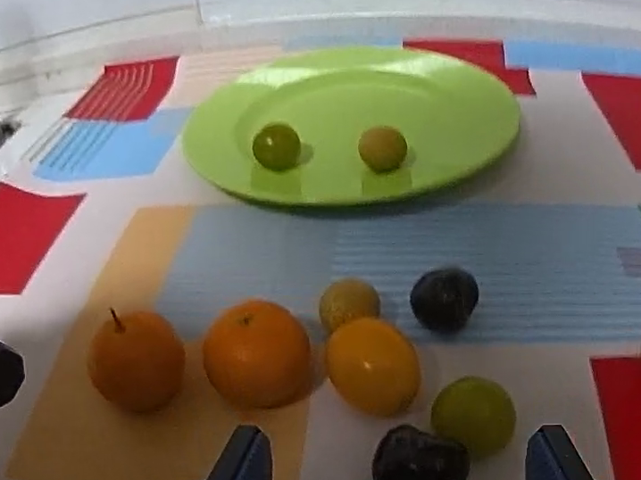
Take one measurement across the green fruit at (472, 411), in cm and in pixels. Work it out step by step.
Physical size ≈ 2.9 cm
Edge pixels: (440, 391), (512, 437)
Apparent size = √((512 − 440)² + (437 − 391)²) = 85 px
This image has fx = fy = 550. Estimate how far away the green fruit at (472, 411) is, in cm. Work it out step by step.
Distance from the camera = focal length × physical size / apparent size = 550 × 2.9 / 85 = 18.8 cm
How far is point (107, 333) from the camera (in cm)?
18.8
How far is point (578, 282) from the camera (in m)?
0.250
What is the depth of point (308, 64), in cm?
40.4
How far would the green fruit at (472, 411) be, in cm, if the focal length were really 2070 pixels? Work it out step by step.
Distance from the camera = focal length × physical size / apparent size = 2070 × 2.9 / 85 = 70.6 cm
